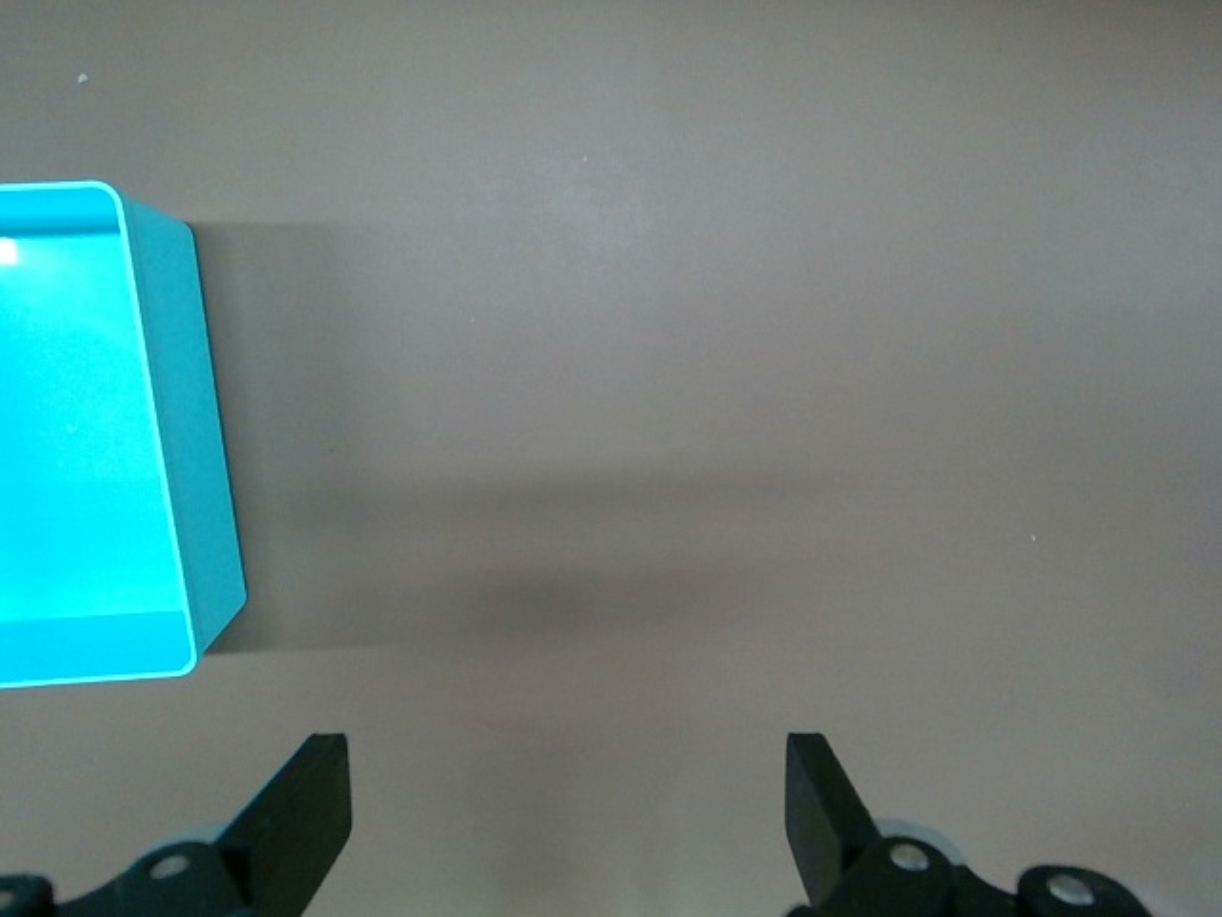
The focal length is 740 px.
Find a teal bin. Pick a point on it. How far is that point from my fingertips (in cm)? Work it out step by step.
Where the fingertips would meet: pixel (570, 746), depth: about 16.4 cm
Teal bin: pixel (121, 562), depth: about 58.9 cm
Ahead = object depth - fingertip depth = 58.9 - 16.4 = 42.5 cm
Right of the fingertips: about -38.8 cm
Down from the fingertips: about 1.5 cm
Distance = sqrt(ahead^2 + right^2 + down^2) = sqrt(42.5^2 + (-38.8)^2 + 1.5^2) = 57.6 cm
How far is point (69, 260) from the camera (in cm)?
54.1
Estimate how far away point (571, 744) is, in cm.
64.5
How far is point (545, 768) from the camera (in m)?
0.65
